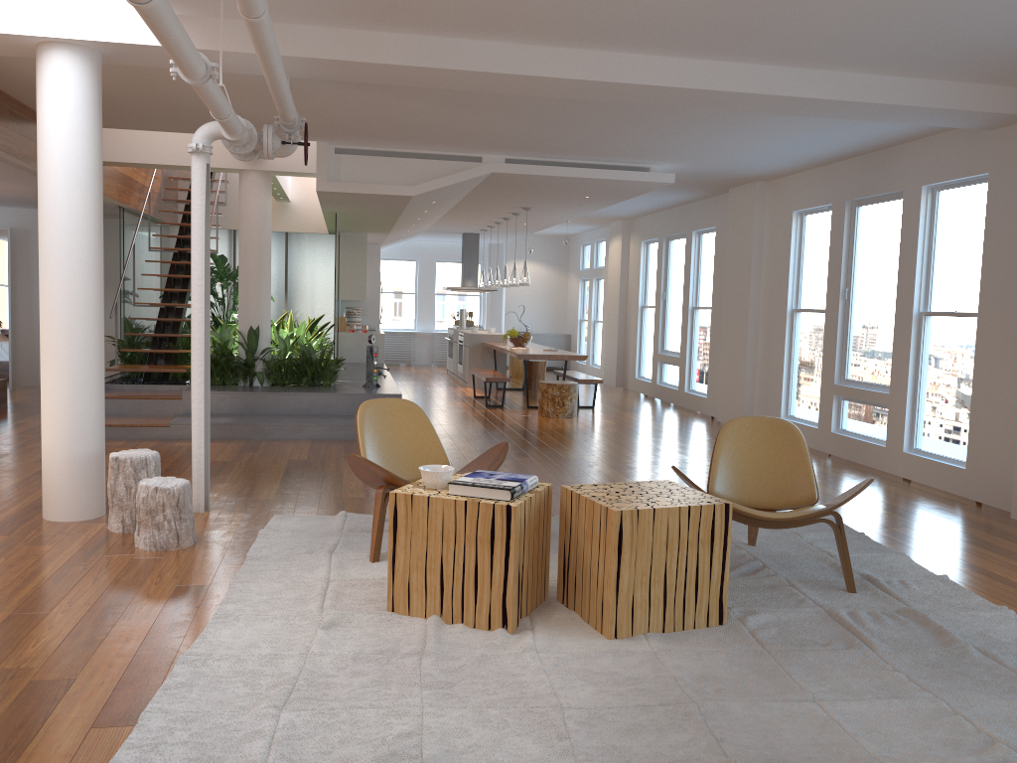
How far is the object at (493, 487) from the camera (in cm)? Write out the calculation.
Endpoints: (453, 479), (535, 487)
Real size ≈ 34.6 cm
Apparent size = √((535 - 453)² + (487 - 479)²) = 82 px
Focal length ≈ 880 px
Distance from the camera = focal length · real size / apparent size = 880 · 34.6 / 82 = 371.3 cm
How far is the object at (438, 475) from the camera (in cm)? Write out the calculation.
Endpoints: (418, 469), (454, 469)
Real size ≈ 15.1 cm
Apparent size = 454 - 418 = 36 px
Distance from the camera = focal length · real size / apparent size = 880 · 15.1 / 36 = 369.1 cm
